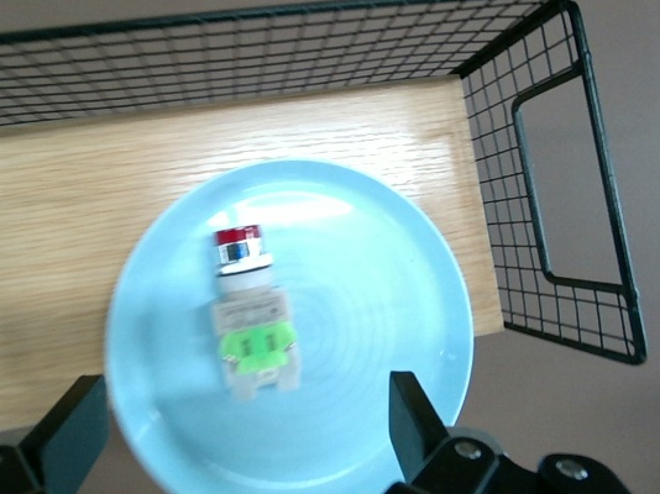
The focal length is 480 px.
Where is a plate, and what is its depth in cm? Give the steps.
Pixel: (368, 272)
Edge pixels: (108, 326), (471, 326)
Size in pixels = 471 - 108 = 363 px
Physical size: about 19.2 cm
Depth = focal length * physical size / size in pixels = 480 * 19.2 / 363 = 25.4 cm
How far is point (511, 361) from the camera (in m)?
0.451
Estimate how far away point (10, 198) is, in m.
0.249
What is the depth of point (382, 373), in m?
0.268
